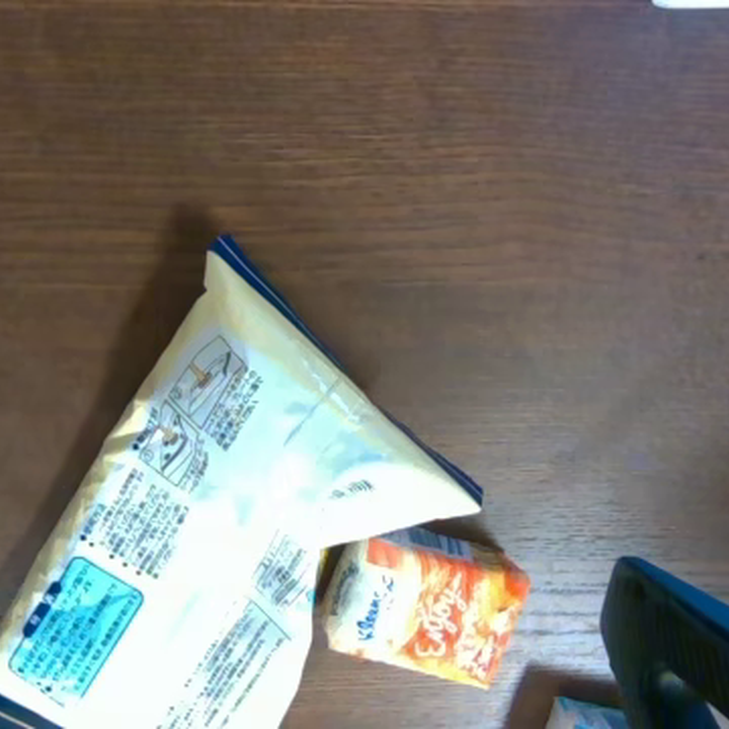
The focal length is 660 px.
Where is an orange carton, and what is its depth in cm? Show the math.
Location: (426, 596)
Edges: (334, 577), (513, 628)
Size in pixels = sqrt((513 - 334)^2 + (628 - 577)^2) = 186 px
True size ≈ 7.7 cm
Distance = focal length * true size / size in pixels = 660 * 7.7 / 186 = 27.3 cm
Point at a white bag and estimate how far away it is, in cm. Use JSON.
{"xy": [254, 468], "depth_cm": 22.8}
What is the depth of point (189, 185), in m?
0.26
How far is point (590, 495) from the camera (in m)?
0.29
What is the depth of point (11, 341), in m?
0.27
